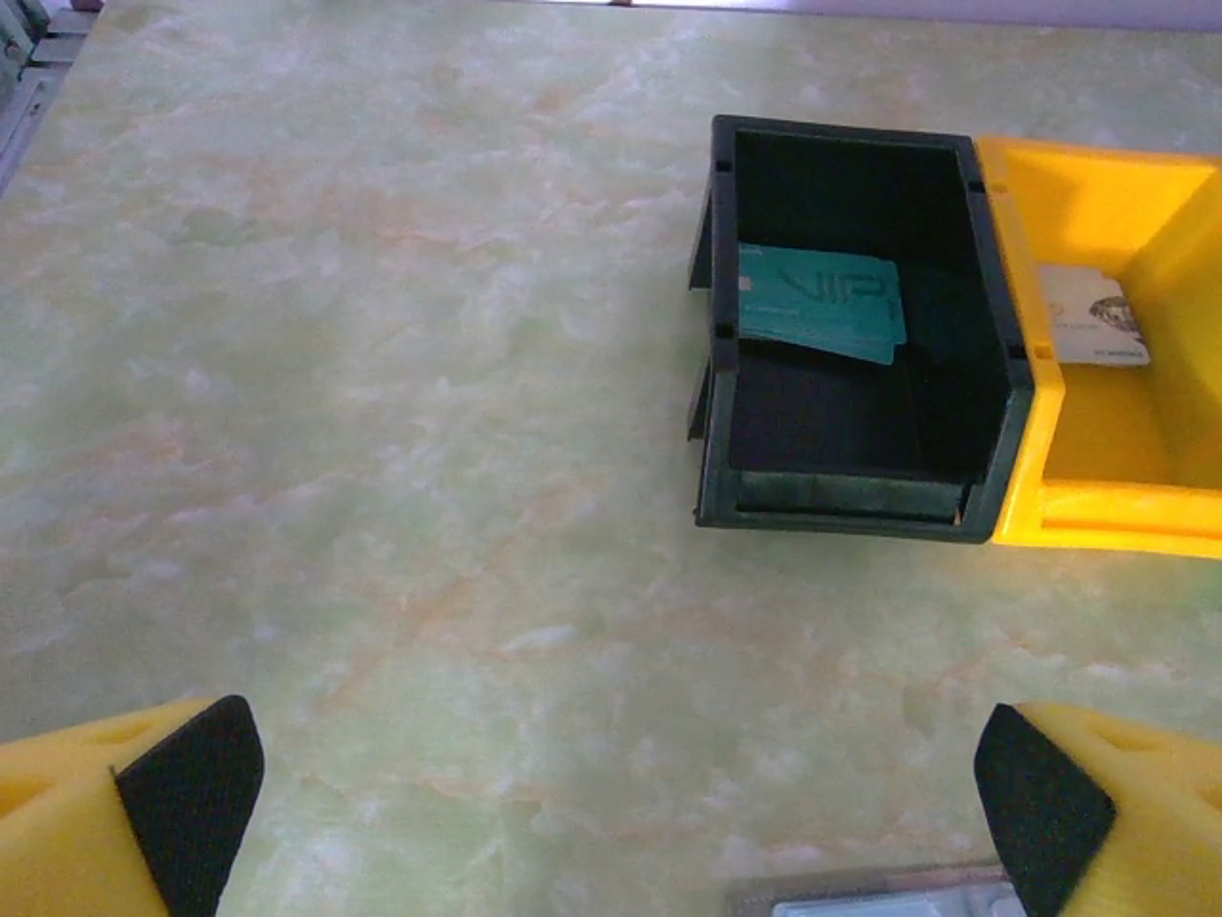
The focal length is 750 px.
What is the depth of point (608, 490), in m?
0.34
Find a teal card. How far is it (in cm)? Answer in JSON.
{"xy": [821, 306], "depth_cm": 37.3}
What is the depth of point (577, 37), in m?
0.49
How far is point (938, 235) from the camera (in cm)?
34.3
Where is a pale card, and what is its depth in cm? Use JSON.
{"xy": [1093, 318], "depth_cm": 37.8}
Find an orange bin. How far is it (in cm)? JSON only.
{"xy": [1127, 518], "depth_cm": 29.7}
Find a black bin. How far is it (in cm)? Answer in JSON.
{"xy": [850, 478], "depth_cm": 29.0}
